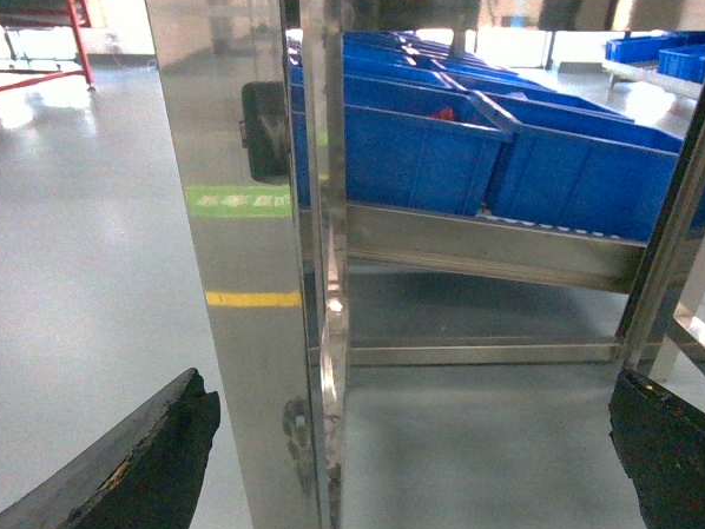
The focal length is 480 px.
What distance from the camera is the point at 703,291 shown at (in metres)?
0.75

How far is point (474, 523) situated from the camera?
655mm

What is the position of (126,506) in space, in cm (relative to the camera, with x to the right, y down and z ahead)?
(-3.3, 3.6, 7.0)

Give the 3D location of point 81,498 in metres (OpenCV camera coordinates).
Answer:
(-0.037, 0.032, 0.064)

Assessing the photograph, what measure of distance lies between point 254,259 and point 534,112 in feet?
3.61

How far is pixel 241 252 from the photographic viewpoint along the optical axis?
0.17 meters

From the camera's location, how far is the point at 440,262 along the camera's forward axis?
86.3 centimetres

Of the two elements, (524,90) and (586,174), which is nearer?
(586,174)

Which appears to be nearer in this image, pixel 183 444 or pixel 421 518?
pixel 183 444

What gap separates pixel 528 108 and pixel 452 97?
0.624ft

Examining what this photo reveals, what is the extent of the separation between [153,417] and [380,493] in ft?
2.29

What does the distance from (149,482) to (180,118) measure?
0.384 feet

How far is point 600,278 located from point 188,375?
92.1 cm

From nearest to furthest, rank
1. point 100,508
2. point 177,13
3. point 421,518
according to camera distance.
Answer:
point 100,508 → point 177,13 → point 421,518

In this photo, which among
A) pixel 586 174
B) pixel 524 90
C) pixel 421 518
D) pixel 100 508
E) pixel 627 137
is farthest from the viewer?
pixel 524 90

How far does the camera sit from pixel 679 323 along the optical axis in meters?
0.75

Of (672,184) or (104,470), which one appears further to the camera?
(672,184)

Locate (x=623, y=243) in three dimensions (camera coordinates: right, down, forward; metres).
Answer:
(0.485, -0.038, 0.837)

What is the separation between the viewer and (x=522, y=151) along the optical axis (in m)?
0.82

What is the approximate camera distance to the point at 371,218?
0.82 meters

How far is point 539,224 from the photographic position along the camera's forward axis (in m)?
0.89

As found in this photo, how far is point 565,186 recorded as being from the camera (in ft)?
2.80
